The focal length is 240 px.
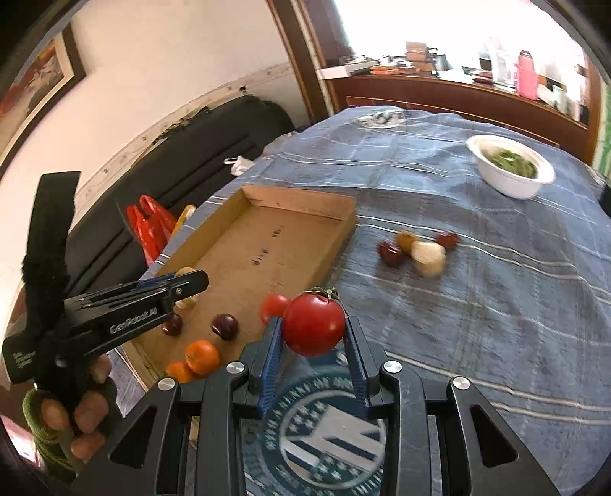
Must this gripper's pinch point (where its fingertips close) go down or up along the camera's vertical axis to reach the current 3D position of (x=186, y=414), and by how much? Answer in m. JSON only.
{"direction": "down", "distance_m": 0.018}

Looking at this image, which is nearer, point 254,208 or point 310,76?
point 254,208

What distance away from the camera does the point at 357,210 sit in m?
0.307

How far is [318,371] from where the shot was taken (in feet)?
0.613

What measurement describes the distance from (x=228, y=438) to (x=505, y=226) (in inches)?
12.71

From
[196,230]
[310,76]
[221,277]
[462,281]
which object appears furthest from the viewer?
[310,76]

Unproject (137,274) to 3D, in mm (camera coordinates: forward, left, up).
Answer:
(939, 869, -57)

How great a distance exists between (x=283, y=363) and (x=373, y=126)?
52.3 cm

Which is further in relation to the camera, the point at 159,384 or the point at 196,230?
the point at 196,230

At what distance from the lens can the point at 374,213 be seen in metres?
0.295

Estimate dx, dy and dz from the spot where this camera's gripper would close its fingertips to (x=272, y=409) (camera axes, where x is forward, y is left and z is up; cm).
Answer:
(4.3, 3.4, -9.0)

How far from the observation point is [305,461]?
13.6 cm

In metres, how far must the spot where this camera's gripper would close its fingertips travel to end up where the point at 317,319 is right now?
0.024

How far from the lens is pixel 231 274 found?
0.940ft

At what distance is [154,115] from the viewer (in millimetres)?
912

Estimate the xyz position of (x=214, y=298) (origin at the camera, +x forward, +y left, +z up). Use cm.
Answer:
(26.7, 11.8, -4.4)

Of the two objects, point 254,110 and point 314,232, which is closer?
point 314,232

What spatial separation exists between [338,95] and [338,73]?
18.5cm

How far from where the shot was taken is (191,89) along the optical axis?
0.965 metres

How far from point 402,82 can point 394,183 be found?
0.691m

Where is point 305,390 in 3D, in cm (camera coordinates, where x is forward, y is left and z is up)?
(17.8, 0.5, -10.8)

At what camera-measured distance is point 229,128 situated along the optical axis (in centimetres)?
103.2

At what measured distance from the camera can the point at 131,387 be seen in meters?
0.203

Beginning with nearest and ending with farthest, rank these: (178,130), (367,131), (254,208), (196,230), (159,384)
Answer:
1. (159,384)
2. (196,230)
3. (254,208)
4. (367,131)
5. (178,130)

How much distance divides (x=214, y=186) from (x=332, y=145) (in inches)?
30.56

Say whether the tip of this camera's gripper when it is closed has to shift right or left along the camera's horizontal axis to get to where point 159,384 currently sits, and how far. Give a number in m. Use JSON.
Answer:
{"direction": "left", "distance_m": 0.055}

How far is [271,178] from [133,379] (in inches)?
15.86
